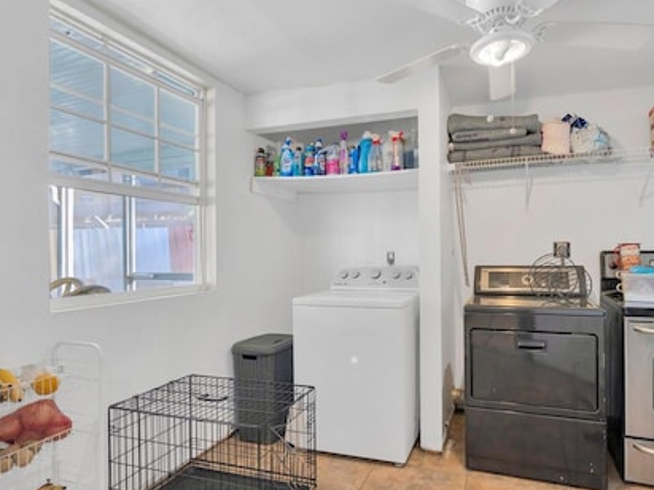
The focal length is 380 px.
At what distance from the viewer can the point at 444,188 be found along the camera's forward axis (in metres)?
2.51

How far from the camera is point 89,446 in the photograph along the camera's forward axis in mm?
1926

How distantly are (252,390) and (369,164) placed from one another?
66.9 inches

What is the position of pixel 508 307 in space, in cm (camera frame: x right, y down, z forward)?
(103, 35, 201)

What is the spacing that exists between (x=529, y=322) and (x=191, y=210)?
2.17 meters

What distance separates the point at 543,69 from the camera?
226cm

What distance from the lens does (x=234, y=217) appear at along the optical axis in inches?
110

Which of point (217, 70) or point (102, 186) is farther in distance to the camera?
point (217, 70)

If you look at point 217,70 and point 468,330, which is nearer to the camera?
point 468,330

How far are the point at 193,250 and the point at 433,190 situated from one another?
5.21ft

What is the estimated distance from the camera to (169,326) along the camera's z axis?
90.7 inches

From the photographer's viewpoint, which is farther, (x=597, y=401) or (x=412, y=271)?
(x=412, y=271)

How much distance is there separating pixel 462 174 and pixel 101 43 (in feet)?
7.58

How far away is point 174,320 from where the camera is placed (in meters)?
2.33

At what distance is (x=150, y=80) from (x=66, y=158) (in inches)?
28.4

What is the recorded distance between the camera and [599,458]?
1.78 metres

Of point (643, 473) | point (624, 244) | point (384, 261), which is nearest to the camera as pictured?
point (643, 473)

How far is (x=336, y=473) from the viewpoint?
2.20 meters

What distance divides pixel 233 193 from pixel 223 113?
21.0 inches

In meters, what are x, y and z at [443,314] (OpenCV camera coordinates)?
(0.77, 0.45, 2.38)

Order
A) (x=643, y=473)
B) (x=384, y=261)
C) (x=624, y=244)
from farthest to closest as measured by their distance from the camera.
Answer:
(x=384, y=261) > (x=624, y=244) > (x=643, y=473)

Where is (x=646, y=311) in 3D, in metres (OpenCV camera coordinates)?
(1.68, 0.35, 1.77)

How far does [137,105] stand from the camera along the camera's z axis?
2356 millimetres
